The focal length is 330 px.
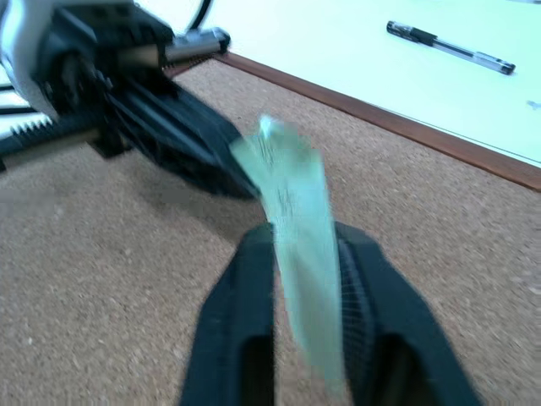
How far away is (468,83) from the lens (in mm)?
284

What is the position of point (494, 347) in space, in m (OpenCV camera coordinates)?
(0.090, 0.057, 0.129)

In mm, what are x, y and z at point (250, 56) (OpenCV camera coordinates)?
(-18, -164, 368)

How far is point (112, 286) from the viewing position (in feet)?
0.55

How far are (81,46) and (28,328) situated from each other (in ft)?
0.43

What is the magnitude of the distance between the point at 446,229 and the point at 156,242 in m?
0.15

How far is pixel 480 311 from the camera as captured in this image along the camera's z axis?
5.47 inches

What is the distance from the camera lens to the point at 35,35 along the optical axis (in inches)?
4.85

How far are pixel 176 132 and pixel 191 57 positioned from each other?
0.161ft

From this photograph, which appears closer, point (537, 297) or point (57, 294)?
point (537, 297)

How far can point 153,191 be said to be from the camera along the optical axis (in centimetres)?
21.1

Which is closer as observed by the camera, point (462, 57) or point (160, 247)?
point (160, 247)

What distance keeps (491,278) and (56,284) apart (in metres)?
0.21

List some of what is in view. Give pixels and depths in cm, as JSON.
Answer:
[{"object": "green note", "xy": [292, 190], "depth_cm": 11.0}]

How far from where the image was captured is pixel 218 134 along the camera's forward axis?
0.400ft

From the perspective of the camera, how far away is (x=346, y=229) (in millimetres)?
87

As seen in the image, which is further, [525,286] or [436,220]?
[436,220]

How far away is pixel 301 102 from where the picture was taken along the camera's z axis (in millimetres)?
265
